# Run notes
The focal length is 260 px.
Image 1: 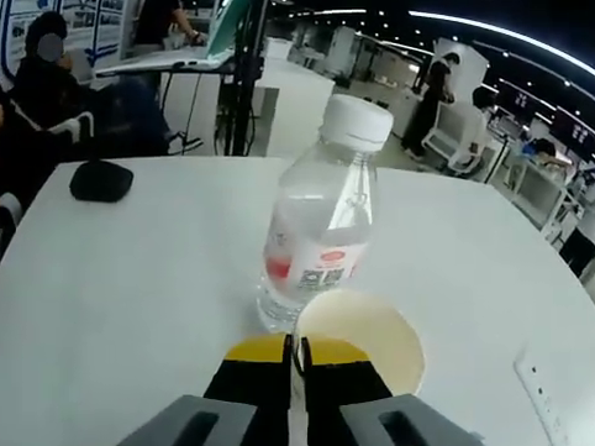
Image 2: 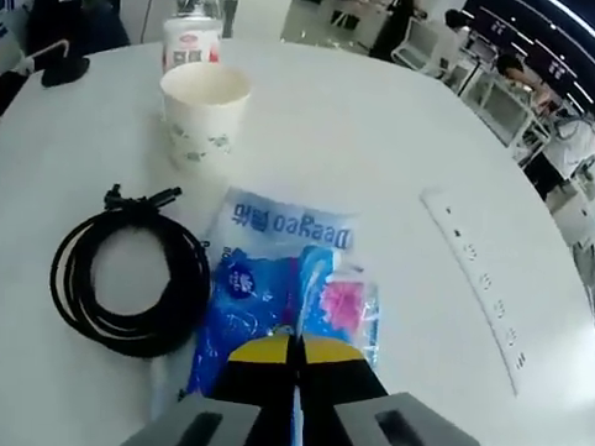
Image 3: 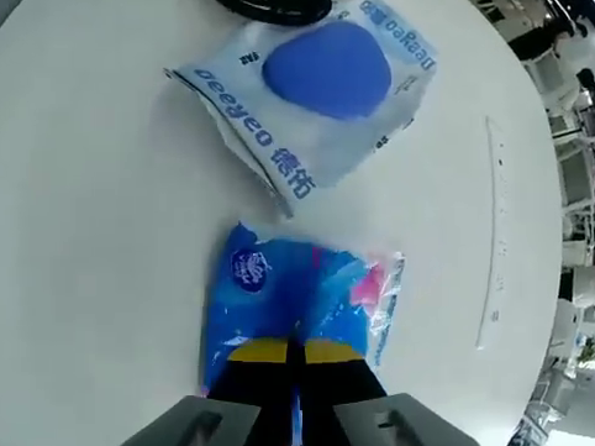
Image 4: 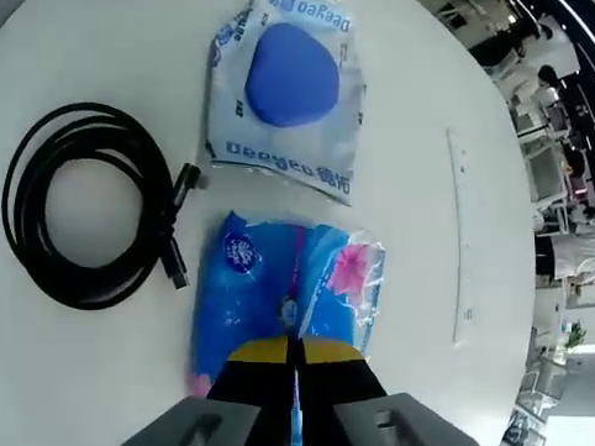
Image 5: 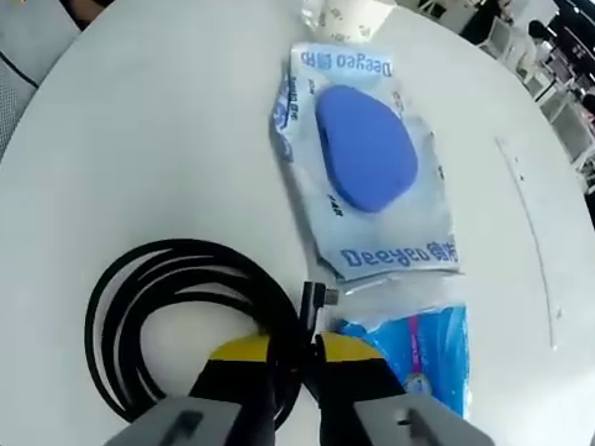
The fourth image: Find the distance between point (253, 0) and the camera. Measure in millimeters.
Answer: 173 millimeters or so.
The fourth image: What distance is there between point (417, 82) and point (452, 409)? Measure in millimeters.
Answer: They're about 463 millimeters apart.
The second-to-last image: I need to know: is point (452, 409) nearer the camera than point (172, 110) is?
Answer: No.
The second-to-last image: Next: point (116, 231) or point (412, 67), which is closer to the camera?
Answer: It looks like point (116, 231) is nearer.
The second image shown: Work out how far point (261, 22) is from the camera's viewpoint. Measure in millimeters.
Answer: Roughly 1464 millimeters.
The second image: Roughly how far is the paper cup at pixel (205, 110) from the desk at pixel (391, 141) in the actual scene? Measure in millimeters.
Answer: Estimated: 276 millimeters.
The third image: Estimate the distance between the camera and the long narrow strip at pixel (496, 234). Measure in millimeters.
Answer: 245 millimeters or so.
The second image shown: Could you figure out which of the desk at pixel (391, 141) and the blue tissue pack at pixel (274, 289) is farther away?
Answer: That would be the desk.
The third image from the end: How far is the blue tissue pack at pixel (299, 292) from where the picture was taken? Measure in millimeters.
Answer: 115 millimeters.
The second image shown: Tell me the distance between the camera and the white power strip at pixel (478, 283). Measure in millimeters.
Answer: It's roughly 245 millimeters from the lens.
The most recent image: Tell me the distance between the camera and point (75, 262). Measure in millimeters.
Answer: 109 millimeters.
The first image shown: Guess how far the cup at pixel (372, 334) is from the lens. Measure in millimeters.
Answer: About 134 millimeters from the camera.
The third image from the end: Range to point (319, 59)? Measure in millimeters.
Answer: Close to 149 millimeters.
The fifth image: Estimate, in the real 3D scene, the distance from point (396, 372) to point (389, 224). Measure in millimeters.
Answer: The distance is about 90 millimeters.
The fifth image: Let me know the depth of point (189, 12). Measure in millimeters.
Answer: Point (189, 12) sits about 228 millimeters away.
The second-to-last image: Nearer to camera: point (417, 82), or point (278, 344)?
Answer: It looks like point (278, 344) is nearer.
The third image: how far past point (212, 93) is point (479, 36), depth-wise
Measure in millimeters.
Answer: Roughly 207 millimeters farther from the camera.
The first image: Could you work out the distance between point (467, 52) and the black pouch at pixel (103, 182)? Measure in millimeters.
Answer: Somewhere around 5770 millimeters.
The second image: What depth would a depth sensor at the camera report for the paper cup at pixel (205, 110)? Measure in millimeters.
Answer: Roughly 156 millimeters.
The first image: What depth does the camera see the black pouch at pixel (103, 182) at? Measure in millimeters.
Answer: About 265 millimeters from the camera.
